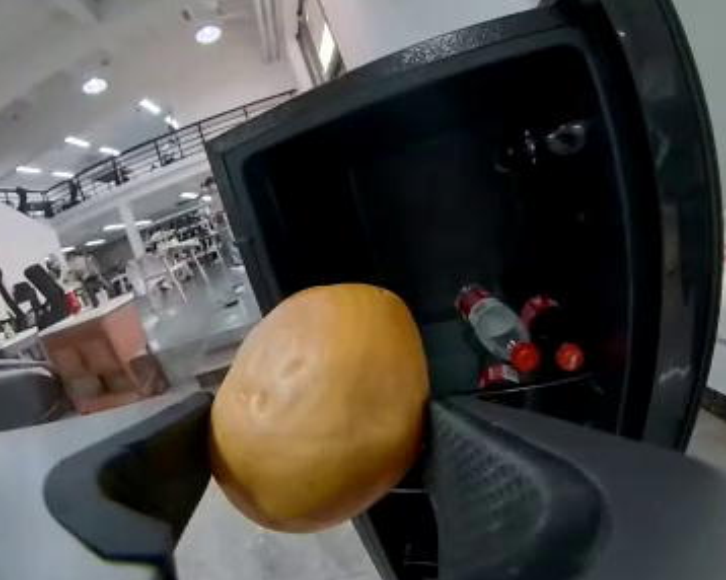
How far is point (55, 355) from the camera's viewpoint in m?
1.599

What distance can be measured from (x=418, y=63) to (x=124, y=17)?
8.921 feet

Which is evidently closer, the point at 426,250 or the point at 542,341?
the point at 542,341

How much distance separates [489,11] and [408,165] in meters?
1.280

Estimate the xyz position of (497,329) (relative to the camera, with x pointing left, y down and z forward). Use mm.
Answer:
(-203, 62, 456)

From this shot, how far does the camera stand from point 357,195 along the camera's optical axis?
0.560m

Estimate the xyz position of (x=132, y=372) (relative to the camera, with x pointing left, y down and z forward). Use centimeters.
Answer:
(165.5, 66.2, 186.8)

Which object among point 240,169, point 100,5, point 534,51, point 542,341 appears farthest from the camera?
point 100,5

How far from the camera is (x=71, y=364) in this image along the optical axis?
5.449 ft

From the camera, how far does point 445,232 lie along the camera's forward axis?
1.842 ft

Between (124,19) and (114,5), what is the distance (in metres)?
0.167

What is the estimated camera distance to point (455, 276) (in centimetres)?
58.9

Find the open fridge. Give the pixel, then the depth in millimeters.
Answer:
(370, 199), 560 millimeters

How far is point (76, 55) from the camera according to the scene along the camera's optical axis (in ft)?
4.361

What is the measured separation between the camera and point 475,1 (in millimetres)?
1077

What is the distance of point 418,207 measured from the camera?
554 millimetres

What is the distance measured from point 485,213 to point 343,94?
37.6 centimetres

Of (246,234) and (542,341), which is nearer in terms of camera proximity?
(246,234)
